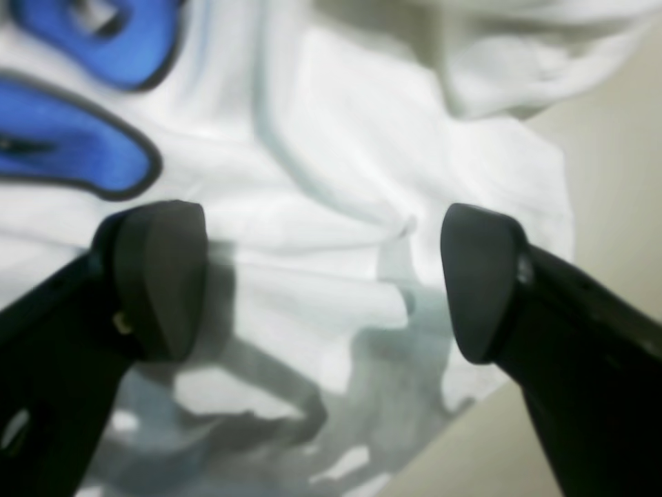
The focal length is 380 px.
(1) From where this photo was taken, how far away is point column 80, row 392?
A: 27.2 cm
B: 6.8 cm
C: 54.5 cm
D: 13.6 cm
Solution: B
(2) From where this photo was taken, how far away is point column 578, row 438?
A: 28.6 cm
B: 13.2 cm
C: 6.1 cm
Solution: C
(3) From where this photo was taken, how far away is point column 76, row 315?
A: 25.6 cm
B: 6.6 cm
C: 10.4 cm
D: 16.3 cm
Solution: B
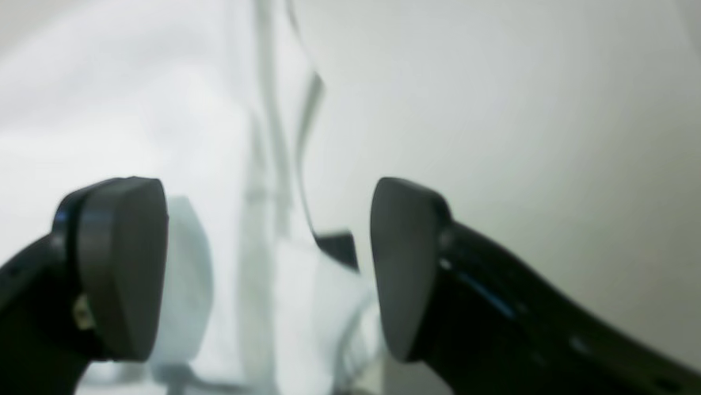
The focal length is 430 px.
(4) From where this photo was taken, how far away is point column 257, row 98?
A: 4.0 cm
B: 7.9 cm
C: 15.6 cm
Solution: C
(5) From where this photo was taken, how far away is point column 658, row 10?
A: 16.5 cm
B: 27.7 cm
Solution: A
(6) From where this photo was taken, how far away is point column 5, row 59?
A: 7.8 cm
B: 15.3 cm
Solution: B
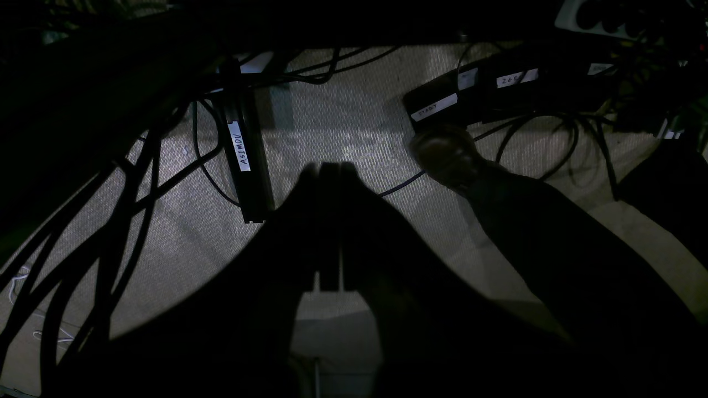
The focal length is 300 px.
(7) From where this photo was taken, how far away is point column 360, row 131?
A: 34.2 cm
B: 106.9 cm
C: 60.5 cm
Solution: C
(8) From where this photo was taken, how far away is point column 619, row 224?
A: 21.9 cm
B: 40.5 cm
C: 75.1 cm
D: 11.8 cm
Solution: C
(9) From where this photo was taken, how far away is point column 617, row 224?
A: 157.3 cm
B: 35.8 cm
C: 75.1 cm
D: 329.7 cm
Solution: C
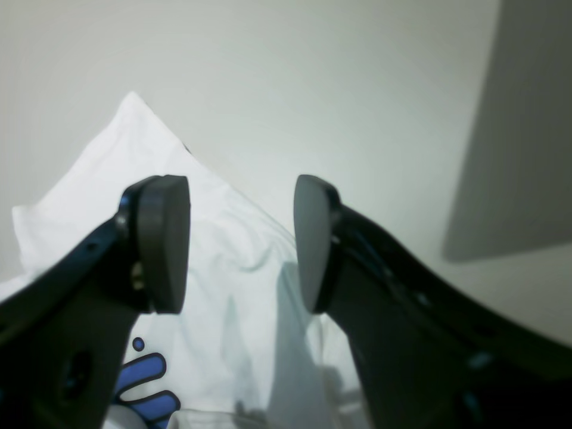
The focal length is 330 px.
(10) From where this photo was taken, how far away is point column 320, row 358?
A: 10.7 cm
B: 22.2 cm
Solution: B
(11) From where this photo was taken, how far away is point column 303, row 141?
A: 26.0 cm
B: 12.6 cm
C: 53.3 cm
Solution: A
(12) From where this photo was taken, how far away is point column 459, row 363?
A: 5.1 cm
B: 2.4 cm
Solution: A
